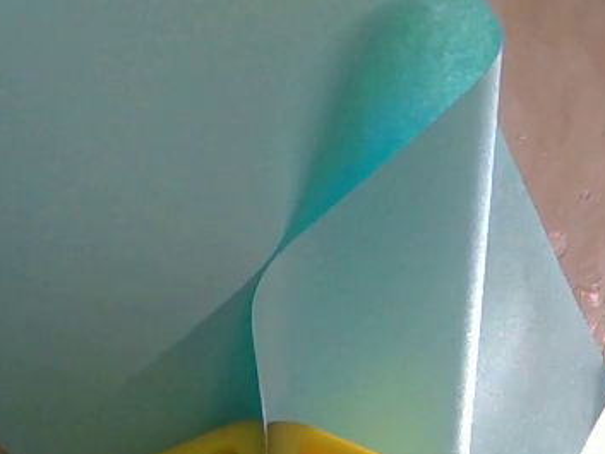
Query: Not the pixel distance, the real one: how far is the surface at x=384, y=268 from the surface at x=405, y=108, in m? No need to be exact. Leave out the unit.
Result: 0.03
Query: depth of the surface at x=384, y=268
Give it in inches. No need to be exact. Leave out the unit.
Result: 4
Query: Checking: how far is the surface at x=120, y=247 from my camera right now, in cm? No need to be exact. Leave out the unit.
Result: 8
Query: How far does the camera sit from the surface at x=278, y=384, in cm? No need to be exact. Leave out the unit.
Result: 10
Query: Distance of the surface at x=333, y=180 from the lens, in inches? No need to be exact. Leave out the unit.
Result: 4
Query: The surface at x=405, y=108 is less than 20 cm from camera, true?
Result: yes
